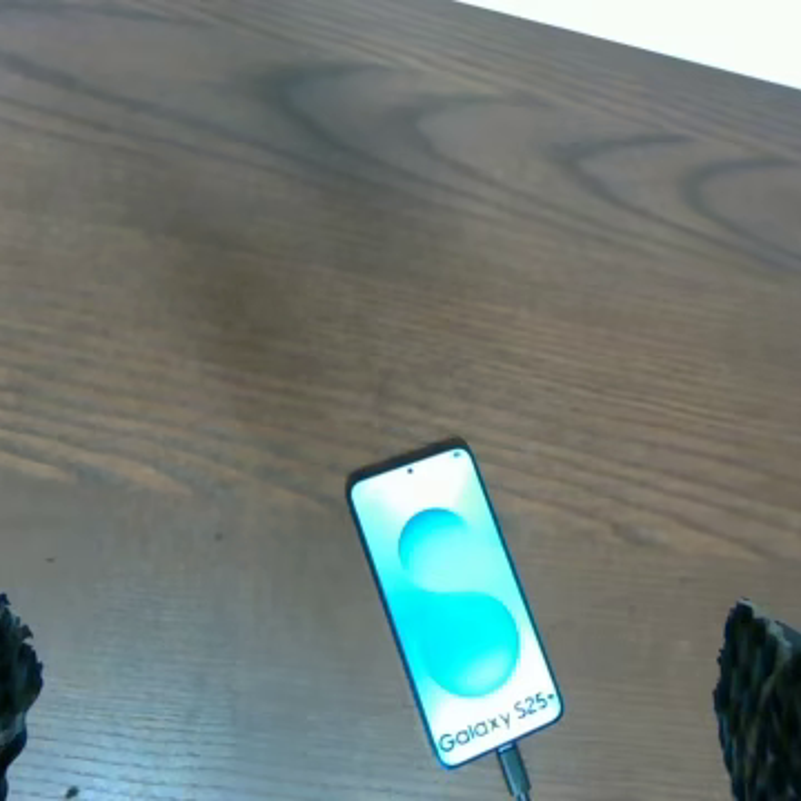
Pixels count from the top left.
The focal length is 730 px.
### Width across the phone, please. Reply in plain English.
The physical width of the phone comes out to 7.5 cm.

### Along whichever side is longest, how long is the phone? Reply in plain English.
Tip to tip, the phone measures about 16.2 cm.

